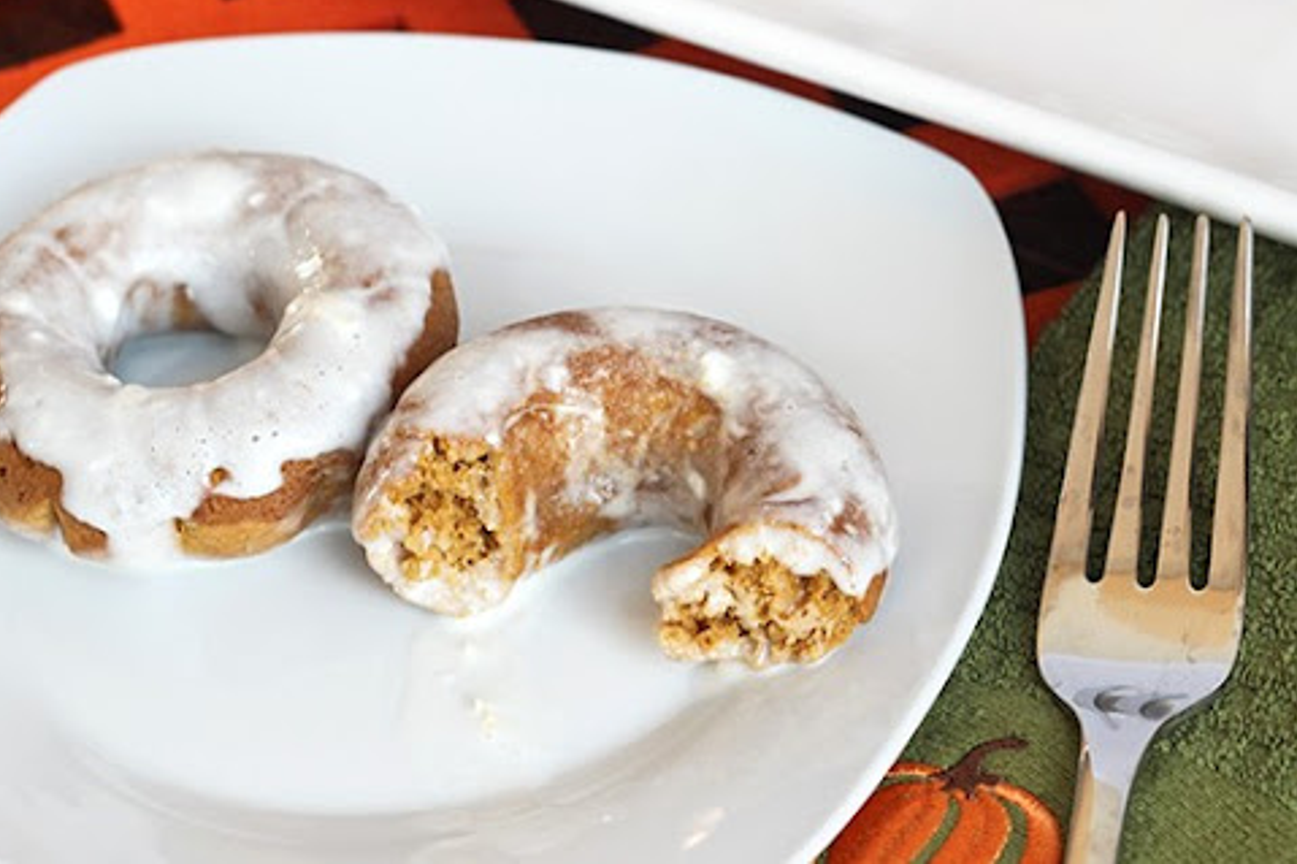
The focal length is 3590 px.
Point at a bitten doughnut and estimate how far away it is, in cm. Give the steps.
Pixel: (637, 461)
Opposite edges: (377, 440), (892, 515)
Apparent span = sqrt((892 - 377)**2 + (515 - 440)**2) = 520 px
Actual span ~ 6.7 cm
Distance from the camera = focal length * actual span / apparent span = 3590 * 6.7 / 520 = 46.3 cm
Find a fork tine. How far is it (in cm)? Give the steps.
Pixel: (1236, 432)
Opposite edges: (1225, 589), (1246, 220)
Apparent span = sqrt((1246 - 1225)**2 + (589 - 220)**2) = 370 px
Actual span ~ 4.8 cm
Distance from the camera = focal length * actual span / apparent span = 3590 * 4.8 / 370 = 46.6 cm
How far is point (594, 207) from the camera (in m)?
0.519
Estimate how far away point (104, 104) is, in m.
0.539
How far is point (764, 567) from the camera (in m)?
0.449
